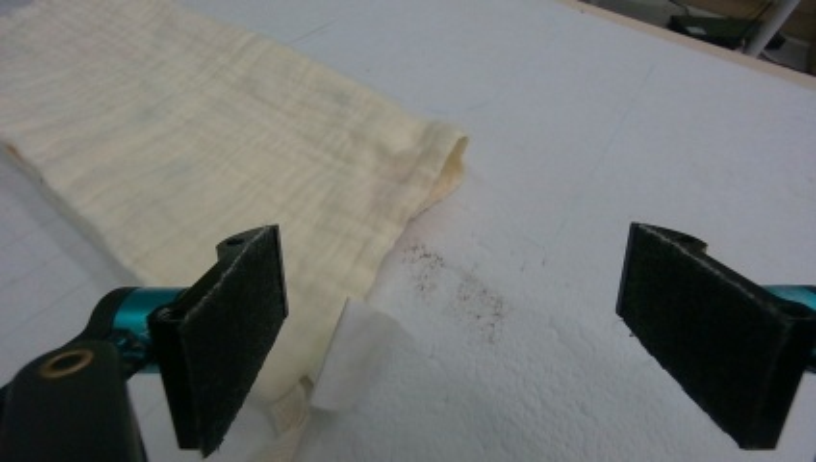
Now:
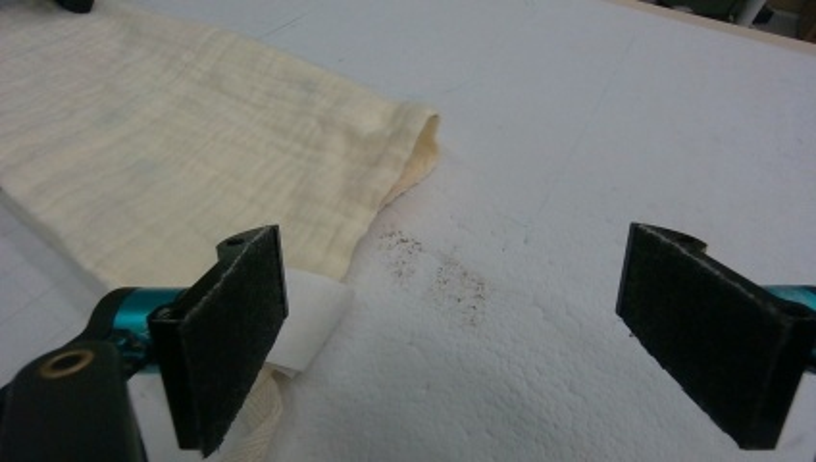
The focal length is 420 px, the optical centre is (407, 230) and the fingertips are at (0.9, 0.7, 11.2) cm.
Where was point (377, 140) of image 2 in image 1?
[406, 158]
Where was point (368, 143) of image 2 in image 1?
[398, 160]
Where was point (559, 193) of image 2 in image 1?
[576, 217]
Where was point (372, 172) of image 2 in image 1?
[401, 189]
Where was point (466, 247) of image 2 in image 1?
[486, 265]
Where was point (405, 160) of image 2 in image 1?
[433, 179]
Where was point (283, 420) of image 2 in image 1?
[310, 426]
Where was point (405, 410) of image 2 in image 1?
[424, 421]
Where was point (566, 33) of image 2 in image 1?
[588, 57]
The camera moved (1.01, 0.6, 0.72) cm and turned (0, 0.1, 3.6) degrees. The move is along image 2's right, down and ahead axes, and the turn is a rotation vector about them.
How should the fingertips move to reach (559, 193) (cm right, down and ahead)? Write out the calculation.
Same point in image 1: (576, 217)
Lens distortion: small, but the shift is too small to rely on once the turn is undone
Depth by eye: about 18.6 cm
Right of the camera = (x - centre x) * depth / focal length = (559 - 407) * 18.6 / 420 = 6.7 cm
Down from the camera = (y - centre y) * depth / focal length = (193 - 230) * 18.6 / 420 = -1.6 cm
From the fingertips = (right, down, depth) - fingertips = (6.7, -1.6, 18.6) - (0.9, 0.7, 11.2) = (5.8, -2.3, 7.4) cm
Between the fingers? no
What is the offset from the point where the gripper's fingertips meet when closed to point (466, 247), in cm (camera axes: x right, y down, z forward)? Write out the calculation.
Same point in image 1: (486, 265)
Lens distortion: small
Corrected for the turn = (486, 265) rotated by (0, -0.1, -3.6) degrees = (487, 260)
Shift in x = 487 - 466 = 21 px
Pixels from centre = 487 - 407 = 80 px
Depth = (focal length * move right - pixels from centre * move ahead) / shift = (420 * 1.01 - 80 * 0.72) / 21 = (424.2 - 57.6) / 21 = 366.6 / 21 = 17.5 cm
Right of the camera = (x - centre x) * depth / focal length = (466 - 407) * 17.5 / 420 = 2.5 cm
Down from the camera = (y - centre y) * depth / focal length = (247 - 230) * 17.5 / 420 = 0.7 cm
From the fingertips = (right, down, depth) - fingertips = (2.5, 0.7, 17.5) - (0.9, 0.7, 11.2) = (1.6, 0.0, 6.3) cm
Between the fingers? no
